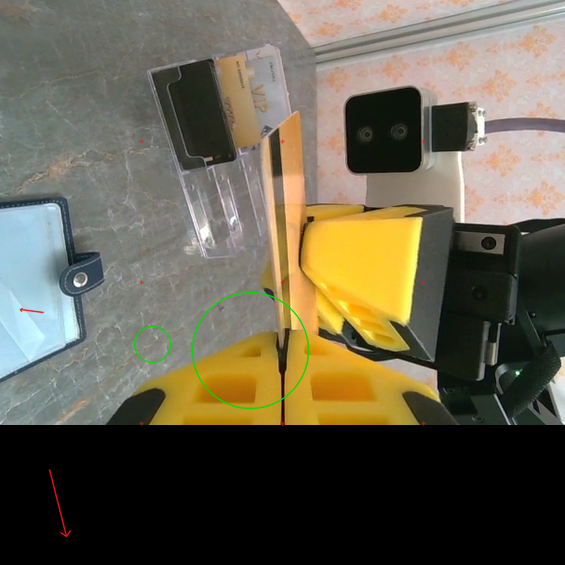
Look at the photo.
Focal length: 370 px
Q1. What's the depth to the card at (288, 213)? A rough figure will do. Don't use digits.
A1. ten centimetres

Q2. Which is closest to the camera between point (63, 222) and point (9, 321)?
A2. point (9, 321)

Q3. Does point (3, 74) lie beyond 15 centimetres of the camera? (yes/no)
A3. yes

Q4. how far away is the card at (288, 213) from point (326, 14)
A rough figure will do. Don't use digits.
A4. seventy-one centimetres

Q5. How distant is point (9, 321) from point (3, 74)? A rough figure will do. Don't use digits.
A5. fifteen centimetres

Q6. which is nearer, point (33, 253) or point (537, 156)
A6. point (33, 253)

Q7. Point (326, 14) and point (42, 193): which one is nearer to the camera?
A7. point (42, 193)

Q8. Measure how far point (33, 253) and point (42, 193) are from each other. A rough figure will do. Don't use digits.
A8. four centimetres

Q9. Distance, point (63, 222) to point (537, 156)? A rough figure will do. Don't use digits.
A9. seventy-four centimetres

